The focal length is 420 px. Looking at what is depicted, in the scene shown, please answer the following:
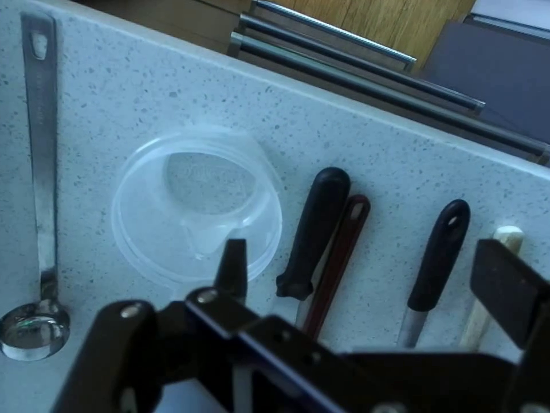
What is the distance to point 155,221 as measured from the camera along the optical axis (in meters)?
0.347

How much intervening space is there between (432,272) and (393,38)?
3.075 ft

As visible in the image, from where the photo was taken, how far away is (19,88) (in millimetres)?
297

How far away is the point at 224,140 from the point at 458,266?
0.793ft

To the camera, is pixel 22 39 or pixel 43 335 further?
pixel 43 335

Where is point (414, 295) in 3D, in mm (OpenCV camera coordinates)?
(126, 81, 380)

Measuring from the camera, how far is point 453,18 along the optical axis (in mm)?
1103

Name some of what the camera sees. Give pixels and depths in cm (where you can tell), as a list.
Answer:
- clear tub (195, 213)
- ladle (43, 172): 32.7 cm
- thick black handle (314, 235): 33.8 cm
- pale rod (475, 323): 39.4 cm
- slim dark-red handle (337, 266): 36.5 cm

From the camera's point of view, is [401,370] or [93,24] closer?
[401,370]

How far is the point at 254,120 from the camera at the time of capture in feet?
1.014

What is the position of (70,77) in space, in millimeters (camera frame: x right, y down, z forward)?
(-142, -89, 293)

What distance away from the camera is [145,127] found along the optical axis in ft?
1.019

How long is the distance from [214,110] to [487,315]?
307mm

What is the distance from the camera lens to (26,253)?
36.6 centimetres

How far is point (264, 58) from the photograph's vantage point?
0.352 meters

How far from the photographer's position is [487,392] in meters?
0.083

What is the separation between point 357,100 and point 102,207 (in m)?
0.235

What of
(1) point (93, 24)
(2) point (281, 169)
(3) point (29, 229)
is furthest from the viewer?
(3) point (29, 229)
